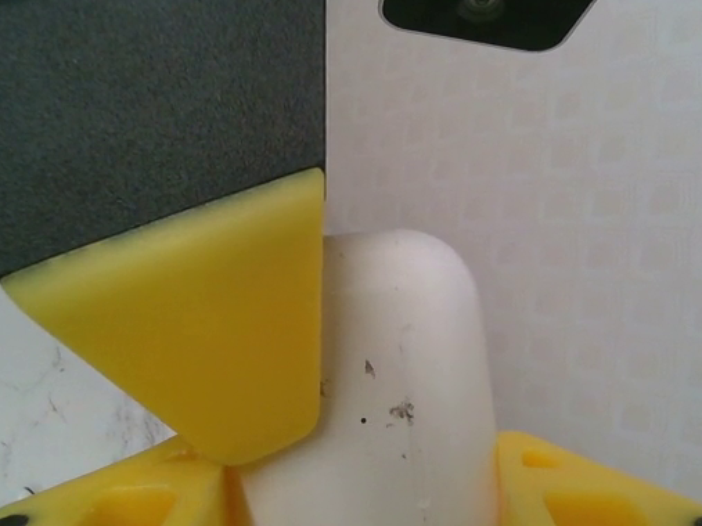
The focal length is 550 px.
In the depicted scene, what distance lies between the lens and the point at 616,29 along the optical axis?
1.598 ft

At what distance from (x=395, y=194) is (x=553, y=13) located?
1.879ft

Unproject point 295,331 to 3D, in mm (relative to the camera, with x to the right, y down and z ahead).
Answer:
(-7, 9, 71)

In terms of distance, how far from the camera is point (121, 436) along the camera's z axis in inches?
16.21

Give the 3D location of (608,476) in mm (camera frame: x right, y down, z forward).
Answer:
(35, 29, 74)

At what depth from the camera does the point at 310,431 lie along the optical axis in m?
0.078

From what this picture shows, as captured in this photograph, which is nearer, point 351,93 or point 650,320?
point 650,320

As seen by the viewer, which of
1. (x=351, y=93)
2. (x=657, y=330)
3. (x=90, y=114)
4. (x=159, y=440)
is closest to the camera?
(x=90, y=114)

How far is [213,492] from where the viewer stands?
0.075 m

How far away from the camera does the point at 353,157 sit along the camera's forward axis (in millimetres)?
734

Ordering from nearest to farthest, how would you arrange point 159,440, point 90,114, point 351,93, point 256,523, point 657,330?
1. point 90,114
2. point 256,523
3. point 159,440
4. point 657,330
5. point 351,93

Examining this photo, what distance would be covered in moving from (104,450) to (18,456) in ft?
0.177

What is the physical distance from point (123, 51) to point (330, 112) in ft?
2.402

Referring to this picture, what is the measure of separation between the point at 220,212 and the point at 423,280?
3.2 cm

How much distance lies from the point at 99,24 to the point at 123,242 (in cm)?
2.4

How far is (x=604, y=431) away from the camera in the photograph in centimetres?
49.9

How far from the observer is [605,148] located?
1.625 ft

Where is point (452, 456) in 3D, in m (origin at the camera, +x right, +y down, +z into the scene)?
(0.015, 0.028, 0.079)

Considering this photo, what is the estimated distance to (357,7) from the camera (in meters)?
0.731

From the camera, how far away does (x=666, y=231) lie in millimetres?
459

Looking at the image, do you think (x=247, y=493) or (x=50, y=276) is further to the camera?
(x=247, y=493)

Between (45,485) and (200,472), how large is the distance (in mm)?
357
